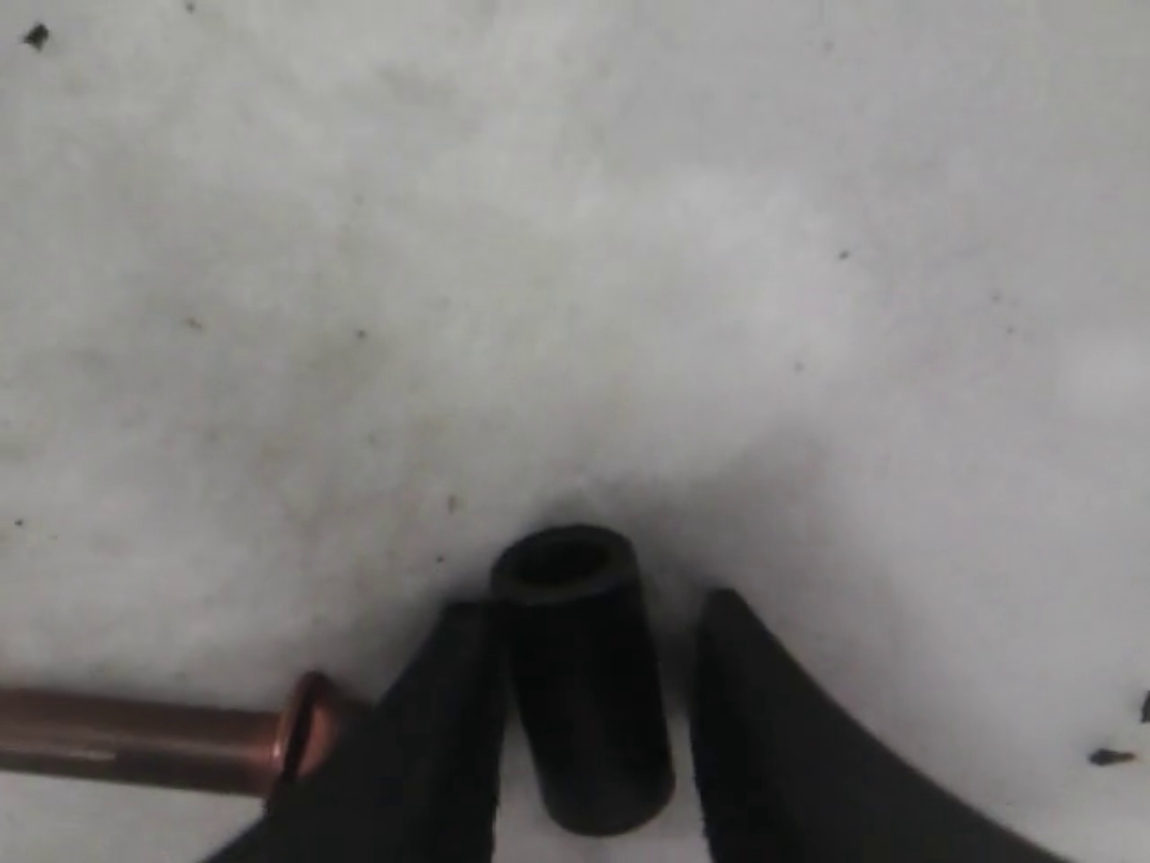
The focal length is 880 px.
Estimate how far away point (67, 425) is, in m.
0.096
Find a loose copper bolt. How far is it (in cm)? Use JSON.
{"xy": [146, 741], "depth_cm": 10.4}
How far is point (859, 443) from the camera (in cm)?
10.7
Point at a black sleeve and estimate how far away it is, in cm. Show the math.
Position in the image: (579, 673)
Edges: (515, 695), (659, 665)
Size in the image = √((659 − 515)² + (695 − 665)²) = 147 px
Physical size ≈ 1.7 cm
Distance from the camera = focal length × physical size / size in the image = 880 × 1.7 / 147 = 10.2 cm
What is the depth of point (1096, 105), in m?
0.095
